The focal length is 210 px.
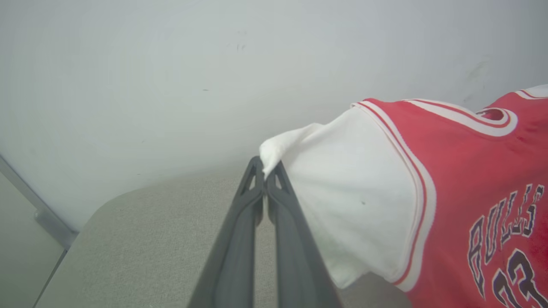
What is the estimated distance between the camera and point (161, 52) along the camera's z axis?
1.570 feet

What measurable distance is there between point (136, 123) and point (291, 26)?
47.0 cm

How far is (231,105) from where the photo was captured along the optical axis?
1.853 feet

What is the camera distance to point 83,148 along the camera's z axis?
0.566 m

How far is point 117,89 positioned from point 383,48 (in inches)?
27.07

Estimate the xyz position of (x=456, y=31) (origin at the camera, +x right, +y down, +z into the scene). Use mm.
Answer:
(500, -317, 544)

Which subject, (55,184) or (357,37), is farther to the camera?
(55,184)

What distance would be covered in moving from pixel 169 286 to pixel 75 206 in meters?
0.634

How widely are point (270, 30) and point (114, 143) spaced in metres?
0.517

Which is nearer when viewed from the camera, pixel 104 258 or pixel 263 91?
pixel 104 258

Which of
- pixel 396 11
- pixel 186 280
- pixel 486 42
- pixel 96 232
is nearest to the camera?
pixel 186 280

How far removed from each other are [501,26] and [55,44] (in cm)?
115.1

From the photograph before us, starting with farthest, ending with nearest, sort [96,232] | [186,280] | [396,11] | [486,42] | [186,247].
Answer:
[486,42], [396,11], [96,232], [186,247], [186,280]

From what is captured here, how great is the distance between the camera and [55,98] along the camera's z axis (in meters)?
0.490

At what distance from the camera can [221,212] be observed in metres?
0.396

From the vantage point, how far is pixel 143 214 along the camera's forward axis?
1.363 feet

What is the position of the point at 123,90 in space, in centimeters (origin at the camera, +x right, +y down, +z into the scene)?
(-37.3, -14.3, 50.6)

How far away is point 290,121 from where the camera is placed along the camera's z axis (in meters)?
0.613

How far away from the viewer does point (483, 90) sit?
64.9 centimetres

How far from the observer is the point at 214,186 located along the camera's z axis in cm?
47.2

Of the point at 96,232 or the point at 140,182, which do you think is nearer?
the point at 96,232

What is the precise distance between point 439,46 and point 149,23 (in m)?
0.740

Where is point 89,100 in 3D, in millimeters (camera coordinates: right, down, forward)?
(-463, -118, 507)
